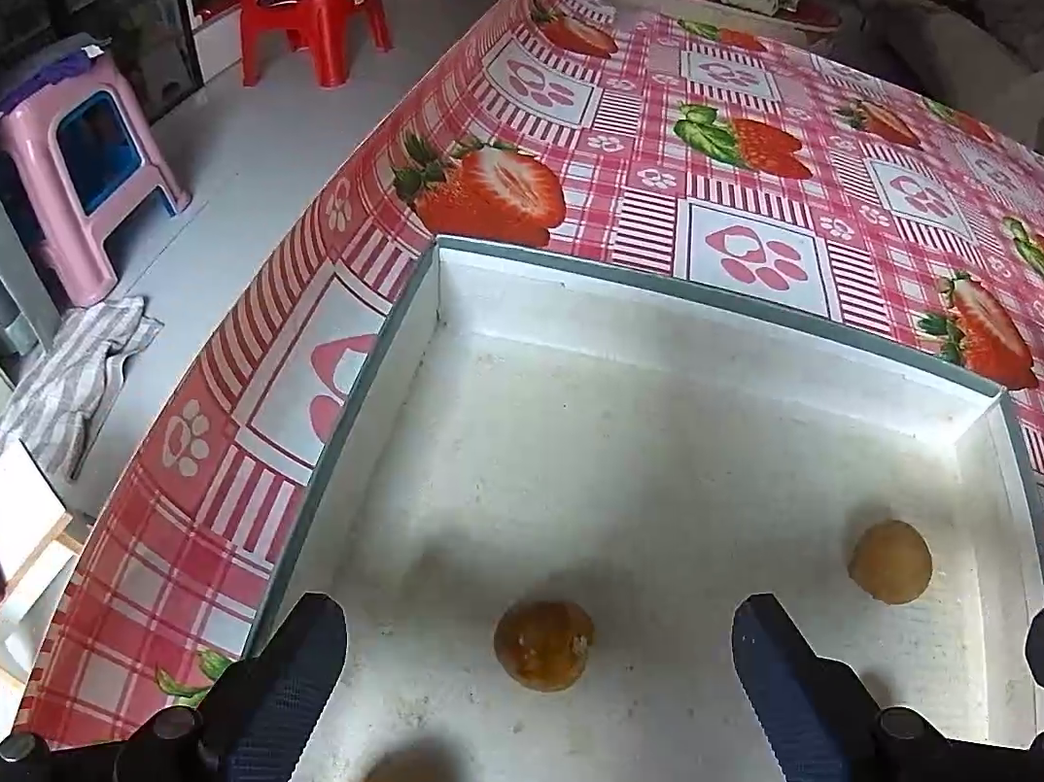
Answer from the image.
[request] In image pixels, stepping by dx = x of the tan round fruit seen at (891, 563) minus x of the brownish round fruit seen at (540, 637) moves you which way, right or left?
[reply] right
[request] If this photo were printed on thin paper and viewed from the printed side, on which side would the tan round fruit seen at (891, 563) be: right or left?
[reply] right
